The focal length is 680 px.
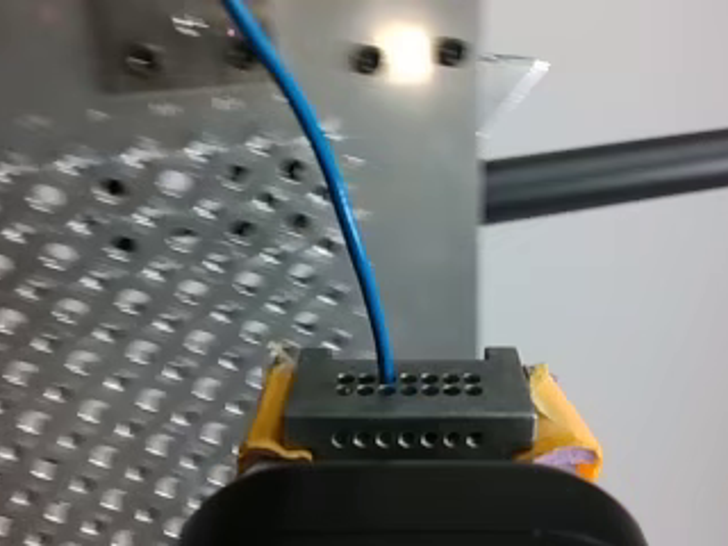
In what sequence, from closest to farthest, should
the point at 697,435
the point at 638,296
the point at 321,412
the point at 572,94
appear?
the point at 321,412 < the point at 572,94 < the point at 638,296 < the point at 697,435

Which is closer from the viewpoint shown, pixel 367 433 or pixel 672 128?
pixel 367 433

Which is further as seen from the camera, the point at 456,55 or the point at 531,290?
the point at 531,290

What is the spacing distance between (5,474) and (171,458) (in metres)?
0.057

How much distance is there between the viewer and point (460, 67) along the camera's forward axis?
248 mm

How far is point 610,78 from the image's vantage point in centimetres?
30.6

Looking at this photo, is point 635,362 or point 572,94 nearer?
point 572,94

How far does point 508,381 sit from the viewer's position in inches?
4.57

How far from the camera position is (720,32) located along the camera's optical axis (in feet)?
1.026

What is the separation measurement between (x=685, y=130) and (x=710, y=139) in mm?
13

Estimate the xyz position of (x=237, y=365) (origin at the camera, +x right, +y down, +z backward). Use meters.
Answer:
(-0.048, 0.035, -0.265)

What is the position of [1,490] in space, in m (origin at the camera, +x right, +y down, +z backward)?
(-0.133, 0.080, -0.256)

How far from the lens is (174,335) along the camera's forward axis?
254mm

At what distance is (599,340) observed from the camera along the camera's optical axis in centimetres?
35.1

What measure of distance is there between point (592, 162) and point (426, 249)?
0.333 ft

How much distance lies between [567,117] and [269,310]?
159 mm

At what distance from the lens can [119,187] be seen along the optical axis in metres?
0.233

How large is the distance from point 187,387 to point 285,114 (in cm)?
10.8

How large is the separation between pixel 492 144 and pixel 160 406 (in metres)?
0.174

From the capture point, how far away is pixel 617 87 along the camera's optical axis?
30.8cm

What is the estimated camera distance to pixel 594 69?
30.2 cm

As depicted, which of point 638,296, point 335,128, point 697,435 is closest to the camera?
point 335,128

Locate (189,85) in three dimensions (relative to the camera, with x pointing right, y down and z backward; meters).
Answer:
(-0.056, -0.060, -0.226)
